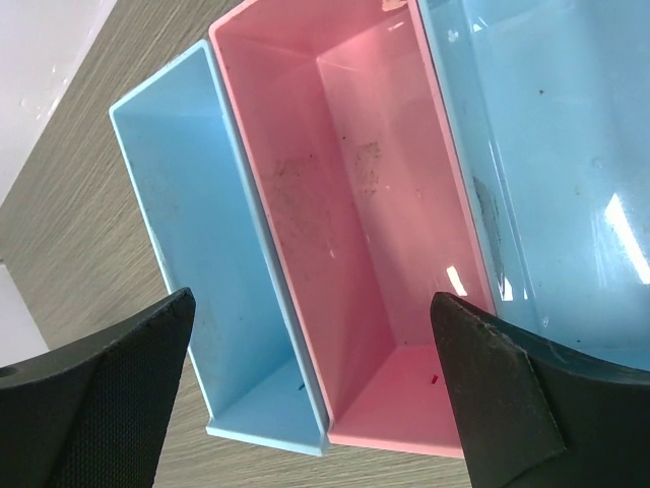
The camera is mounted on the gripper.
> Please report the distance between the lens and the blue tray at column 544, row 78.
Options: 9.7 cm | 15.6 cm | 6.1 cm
15.6 cm
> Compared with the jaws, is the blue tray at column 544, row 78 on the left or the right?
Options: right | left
right
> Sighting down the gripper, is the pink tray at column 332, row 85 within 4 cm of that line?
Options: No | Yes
Yes
